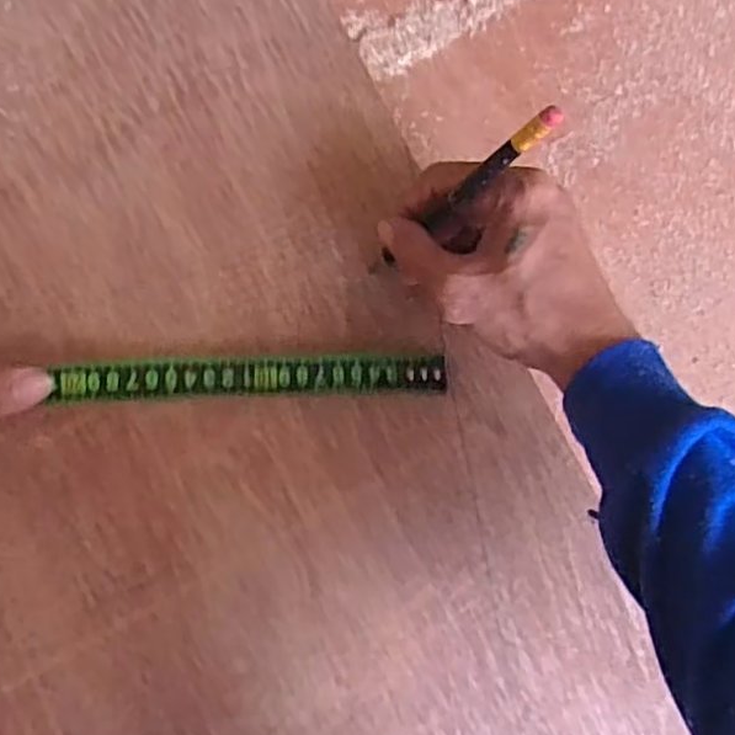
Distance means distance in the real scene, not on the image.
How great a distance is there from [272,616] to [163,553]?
7.0 cm

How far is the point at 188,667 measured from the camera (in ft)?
1.452

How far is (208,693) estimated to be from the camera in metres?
0.443

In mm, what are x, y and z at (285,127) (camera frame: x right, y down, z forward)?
(-48, -139, 457)

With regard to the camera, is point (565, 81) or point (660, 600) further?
point (565, 81)

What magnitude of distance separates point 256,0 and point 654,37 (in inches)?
10.16

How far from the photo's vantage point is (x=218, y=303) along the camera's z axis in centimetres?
45.2

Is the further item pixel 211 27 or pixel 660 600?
pixel 211 27

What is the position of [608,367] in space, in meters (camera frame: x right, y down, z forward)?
(0.106, 0.000, 0.345)

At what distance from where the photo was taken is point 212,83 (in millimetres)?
457

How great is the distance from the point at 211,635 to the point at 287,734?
69mm

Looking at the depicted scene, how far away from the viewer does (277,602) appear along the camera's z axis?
449 mm

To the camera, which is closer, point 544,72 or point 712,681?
point 712,681

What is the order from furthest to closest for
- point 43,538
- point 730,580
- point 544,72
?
point 544,72, point 43,538, point 730,580

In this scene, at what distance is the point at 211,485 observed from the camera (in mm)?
449

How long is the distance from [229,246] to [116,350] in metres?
0.085

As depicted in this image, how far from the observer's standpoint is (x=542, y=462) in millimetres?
459

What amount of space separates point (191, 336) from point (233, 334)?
0.023 meters

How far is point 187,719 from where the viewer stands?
44.3 cm

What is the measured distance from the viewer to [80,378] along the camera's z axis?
426mm

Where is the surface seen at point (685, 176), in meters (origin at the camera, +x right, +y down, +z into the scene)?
(0.208, -0.125, 0.507)

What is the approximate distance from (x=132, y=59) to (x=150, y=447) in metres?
0.221

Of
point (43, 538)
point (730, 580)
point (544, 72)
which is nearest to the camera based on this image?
point (730, 580)
